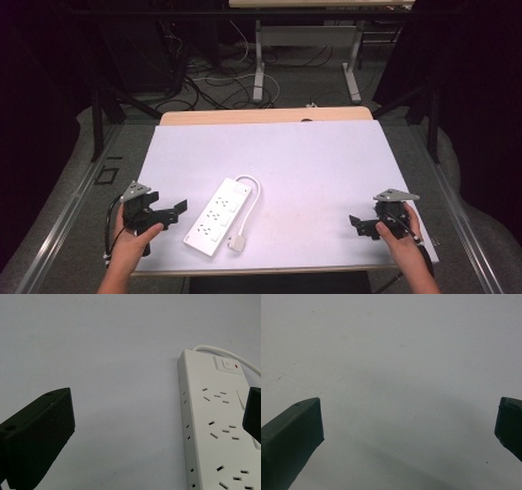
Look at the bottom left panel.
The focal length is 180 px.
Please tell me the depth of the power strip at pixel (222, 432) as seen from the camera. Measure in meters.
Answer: Its depth is about 0.169m.
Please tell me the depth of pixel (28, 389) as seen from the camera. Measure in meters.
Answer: Its depth is about 0.197m.
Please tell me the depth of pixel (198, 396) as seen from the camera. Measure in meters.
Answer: Its depth is about 0.193m.
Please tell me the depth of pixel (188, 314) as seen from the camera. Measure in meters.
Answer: Its depth is about 0.351m.
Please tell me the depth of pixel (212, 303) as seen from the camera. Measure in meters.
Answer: Its depth is about 0.408m.
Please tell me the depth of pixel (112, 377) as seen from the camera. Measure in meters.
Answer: Its depth is about 0.223m.
